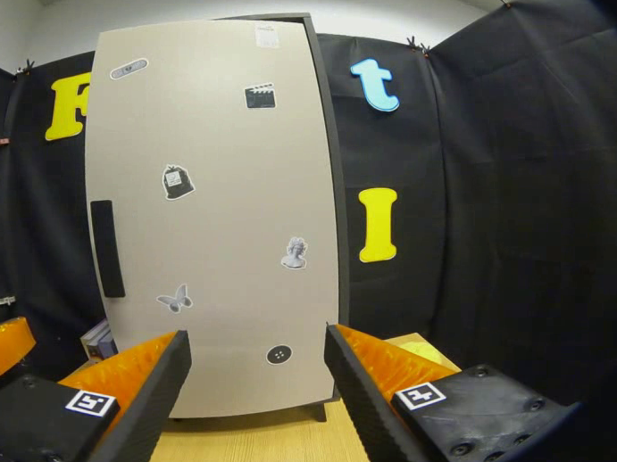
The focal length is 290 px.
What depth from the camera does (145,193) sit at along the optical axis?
27.6 cm

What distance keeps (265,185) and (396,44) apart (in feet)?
3.621

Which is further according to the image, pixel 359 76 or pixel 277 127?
pixel 359 76

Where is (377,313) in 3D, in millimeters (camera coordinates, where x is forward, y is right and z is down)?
(975, 256, 336)

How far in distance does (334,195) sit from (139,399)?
0.337m

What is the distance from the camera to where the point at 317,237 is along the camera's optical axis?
1.209 ft

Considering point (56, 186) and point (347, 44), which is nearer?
point (56, 186)

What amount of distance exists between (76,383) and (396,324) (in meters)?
1.073

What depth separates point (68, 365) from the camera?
26.82 inches

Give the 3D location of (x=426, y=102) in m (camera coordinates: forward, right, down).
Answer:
(0.944, 0.487, -0.539)

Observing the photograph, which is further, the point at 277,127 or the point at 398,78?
the point at 398,78

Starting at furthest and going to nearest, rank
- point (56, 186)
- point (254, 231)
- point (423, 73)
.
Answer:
1. point (423, 73)
2. point (56, 186)
3. point (254, 231)

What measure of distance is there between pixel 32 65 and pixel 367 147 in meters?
1.348

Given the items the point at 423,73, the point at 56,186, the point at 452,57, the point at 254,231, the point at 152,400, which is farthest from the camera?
the point at 423,73

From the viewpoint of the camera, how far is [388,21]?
3.083 feet

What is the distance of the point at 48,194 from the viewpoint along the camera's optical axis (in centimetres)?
63.4

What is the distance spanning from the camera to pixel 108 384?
0.237 feet

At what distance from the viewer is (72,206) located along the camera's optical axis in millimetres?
685

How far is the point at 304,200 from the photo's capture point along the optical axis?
14.04 inches

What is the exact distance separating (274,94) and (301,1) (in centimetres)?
106.4

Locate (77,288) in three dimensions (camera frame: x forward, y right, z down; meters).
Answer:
(0.703, -0.745, 0.247)

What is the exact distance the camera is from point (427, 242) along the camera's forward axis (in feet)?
3.210

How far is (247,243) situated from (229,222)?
1.42 inches
